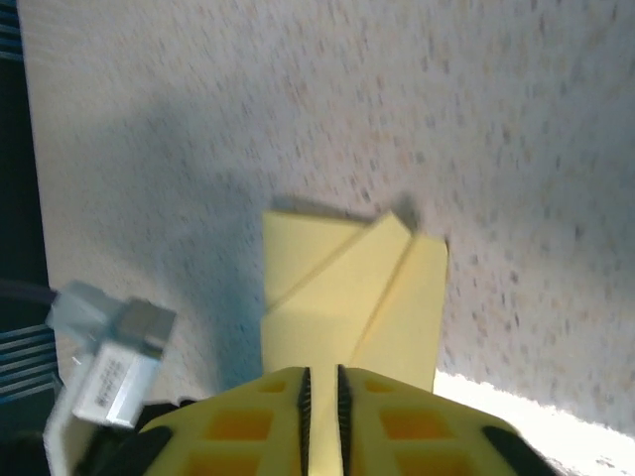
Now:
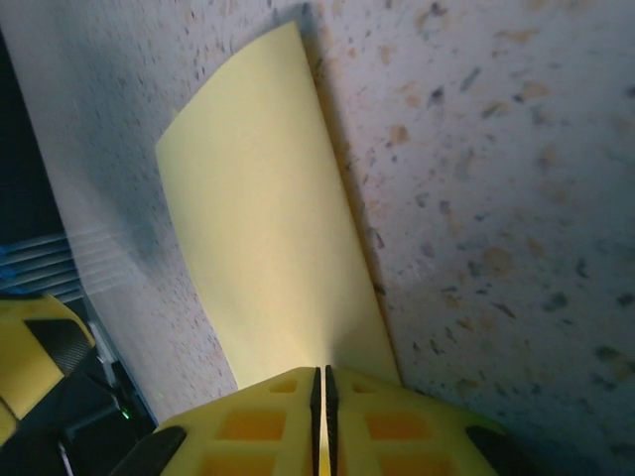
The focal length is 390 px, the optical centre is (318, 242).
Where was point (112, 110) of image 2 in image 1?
[167, 232]
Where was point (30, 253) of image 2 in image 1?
[13, 342]
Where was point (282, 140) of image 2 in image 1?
[298, 263]
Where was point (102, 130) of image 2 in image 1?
[150, 242]
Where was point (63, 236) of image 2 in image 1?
[46, 326]
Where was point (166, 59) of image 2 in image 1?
[226, 214]
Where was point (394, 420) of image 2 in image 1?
on the gripper
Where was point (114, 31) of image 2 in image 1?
[185, 191]
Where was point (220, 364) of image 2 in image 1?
hidden
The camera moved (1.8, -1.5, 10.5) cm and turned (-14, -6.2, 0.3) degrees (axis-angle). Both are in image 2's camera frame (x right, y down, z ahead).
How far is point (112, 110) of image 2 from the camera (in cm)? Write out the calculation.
Match in image 1: (167, 232)
Lens distortion: small
With the camera's turn undone = (167, 232) rotated by (14, 6.2, -0.3) degrees = (209, 137)
Disparity in x = 209 − 112 = 97 px
Pixels from centre = 209 − 318 = -109 px
Depth = (focal length × move right − pixels from centre × move ahead) ÷ disparity = (390 × 1.8 − (-109) × 10.5) ÷ 97 = (702 − (-1144.5)) ÷ 97 = 1846.5 ÷ 97 = 19.0 cm
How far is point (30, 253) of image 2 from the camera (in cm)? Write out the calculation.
Match in image 1: (13, 342)
Lens distortion: small
With the camera's turn undone = (13, 342) rotated by (14, 6.2, -0.3) degrees = (84, 242)
Disparity in x = 84 − 30 = 54 px
Pixels from centre = 84 − 318 = -234 px
Depth = (focal length × move right − pixels from centre × move ahead) ÷ disparity = (390 × 1.8 − (-234) × 10.5) ÷ 54 = (702 − (-2457)) ÷ 54 = 3159 ÷ 54 = 58.5 cm
